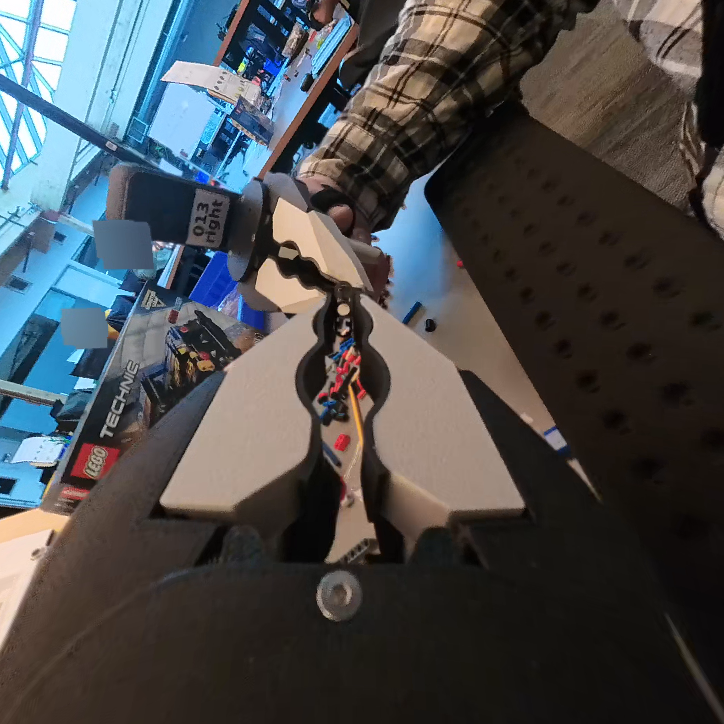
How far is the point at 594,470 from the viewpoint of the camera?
0.17 meters

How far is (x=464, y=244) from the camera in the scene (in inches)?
11.02

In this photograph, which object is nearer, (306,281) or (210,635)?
(210,635)

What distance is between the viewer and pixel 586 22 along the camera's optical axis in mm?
1331

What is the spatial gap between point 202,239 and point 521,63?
0.28 meters

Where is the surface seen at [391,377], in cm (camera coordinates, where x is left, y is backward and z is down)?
(-0.7, -9.4, 0.3)

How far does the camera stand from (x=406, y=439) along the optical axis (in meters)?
0.08

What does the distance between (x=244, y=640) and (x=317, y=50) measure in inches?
82.47

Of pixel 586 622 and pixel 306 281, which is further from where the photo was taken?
pixel 306 281

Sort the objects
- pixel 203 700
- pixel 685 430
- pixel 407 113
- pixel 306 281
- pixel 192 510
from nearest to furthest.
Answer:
1. pixel 203 700
2. pixel 192 510
3. pixel 685 430
4. pixel 306 281
5. pixel 407 113

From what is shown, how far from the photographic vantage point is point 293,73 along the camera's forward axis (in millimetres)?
1843

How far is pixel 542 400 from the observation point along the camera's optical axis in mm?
202

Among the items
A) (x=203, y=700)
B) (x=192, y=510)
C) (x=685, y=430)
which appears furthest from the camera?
(x=685, y=430)

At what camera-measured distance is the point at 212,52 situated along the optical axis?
4.38 m

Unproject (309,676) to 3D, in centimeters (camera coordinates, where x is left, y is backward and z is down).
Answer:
(0.6, -4.5, 3.6)

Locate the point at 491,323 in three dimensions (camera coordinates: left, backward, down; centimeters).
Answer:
(-8.9, -26.1, -2.9)

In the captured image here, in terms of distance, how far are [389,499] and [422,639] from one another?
0.03m

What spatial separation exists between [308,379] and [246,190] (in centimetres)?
21.4

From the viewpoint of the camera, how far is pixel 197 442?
0.246 ft

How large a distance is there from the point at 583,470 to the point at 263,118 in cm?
202.6

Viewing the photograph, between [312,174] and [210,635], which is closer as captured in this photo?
[210,635]

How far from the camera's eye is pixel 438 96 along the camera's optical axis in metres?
0.28
